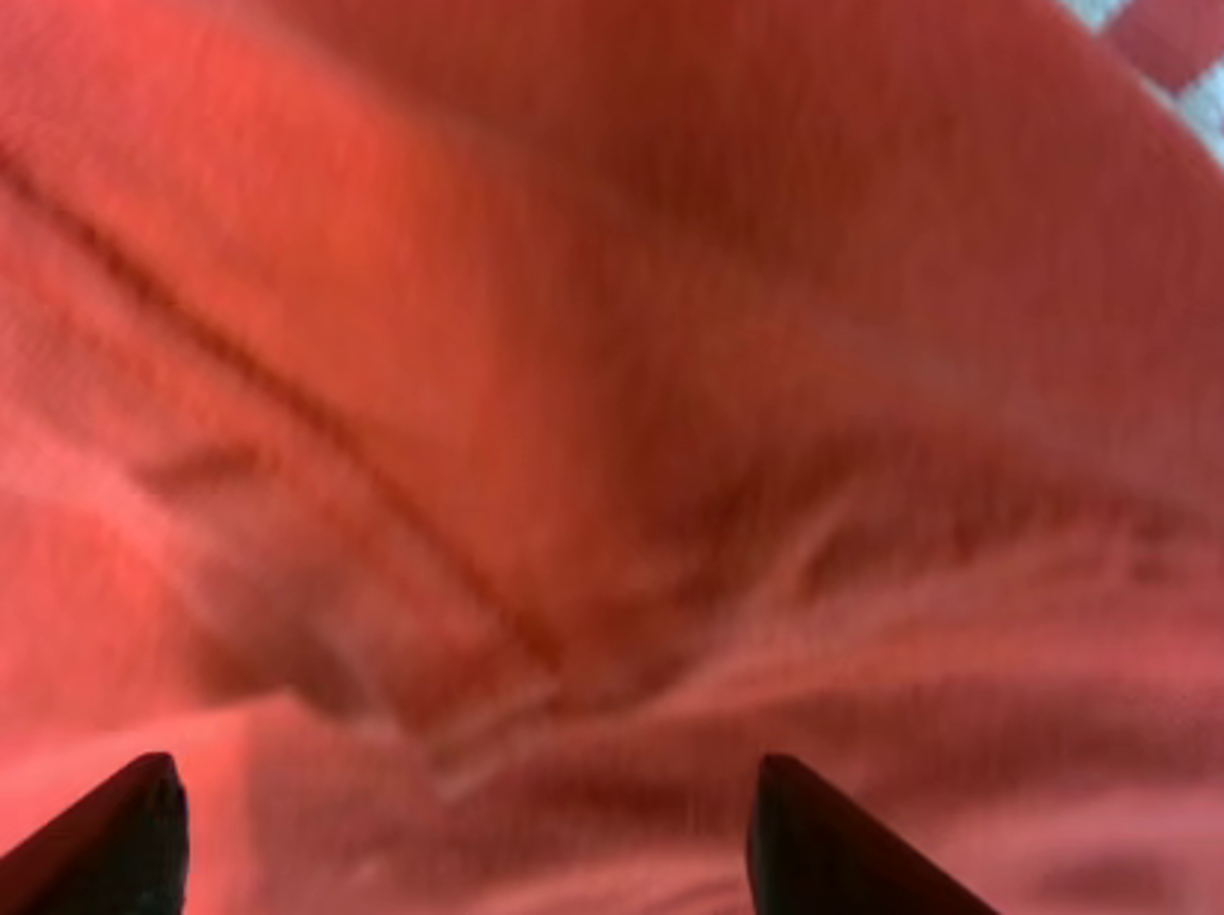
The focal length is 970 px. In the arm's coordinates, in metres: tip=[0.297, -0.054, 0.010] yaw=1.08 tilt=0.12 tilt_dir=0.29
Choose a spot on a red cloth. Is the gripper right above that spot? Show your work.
Red cloth: pixel (469, 374)
Spot straight below the gripper: (456, 689)
Error right in the image ≈ 0.002 m
Error up in the image ≈ 0.037 m
Image right, in the arm's axes = (cos(yaw), sin(yaw)) = (cos(1.08), sin(1.08)) = (0.471, 0.882)
Image up, in the arm's axes = (-sin(yaw), cos(yaw)) = (-0.882, 0.471)
Move = error right · image right + error up · image up = 0.002 · (0.471, 0.882) + 0.037 · (-0.882, 0.471) = (-0.032, 0.019) m
Target = tip + move = (0.297, -0.054) + (-0.032, 0.019) = (0.265, -0.035) m
Length of the move = √((-0.032)² + 0.019²) = 0.037 m
Lined up (within 0.02 m)? 0.037 ≥ 0.02, so no
